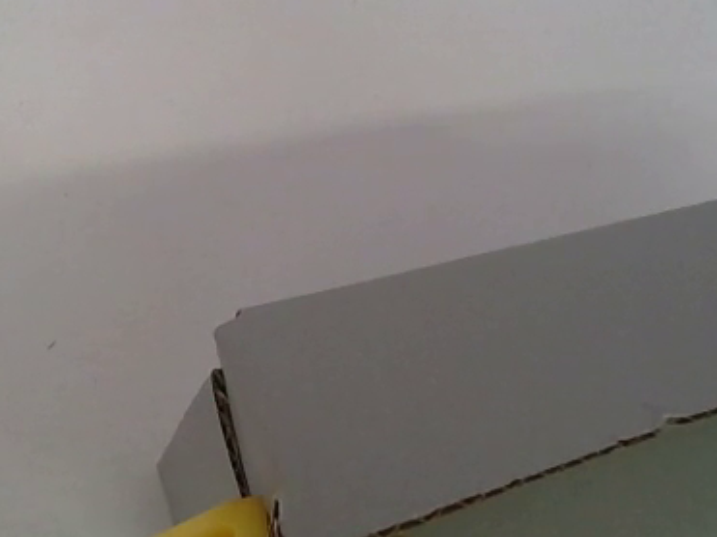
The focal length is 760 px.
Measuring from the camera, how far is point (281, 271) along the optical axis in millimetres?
213

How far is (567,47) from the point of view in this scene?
27.3 cm

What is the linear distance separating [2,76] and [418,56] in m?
0.130

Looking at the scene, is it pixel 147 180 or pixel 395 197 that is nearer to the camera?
pixel 147 180

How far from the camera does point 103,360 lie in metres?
0.190

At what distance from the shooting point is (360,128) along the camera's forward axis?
9.29 inches

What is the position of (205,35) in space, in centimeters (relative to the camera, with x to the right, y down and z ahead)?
(-4.7, -7.2, 23.0)

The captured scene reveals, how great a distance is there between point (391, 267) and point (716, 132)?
13.6cm

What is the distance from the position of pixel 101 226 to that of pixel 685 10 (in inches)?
9.01

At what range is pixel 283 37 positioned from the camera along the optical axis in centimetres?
23.8

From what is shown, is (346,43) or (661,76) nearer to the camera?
(346,43)

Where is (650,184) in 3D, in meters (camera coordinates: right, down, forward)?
(0.095, -0.028, 0.263)

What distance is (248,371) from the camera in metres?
0.097

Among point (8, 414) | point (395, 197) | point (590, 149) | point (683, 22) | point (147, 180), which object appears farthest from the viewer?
point (683, 22)

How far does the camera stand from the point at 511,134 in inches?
9.95

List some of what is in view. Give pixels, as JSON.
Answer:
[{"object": "box", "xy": [561, 379]}]

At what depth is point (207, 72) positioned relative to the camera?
0.226 m

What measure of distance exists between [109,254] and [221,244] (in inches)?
1.22
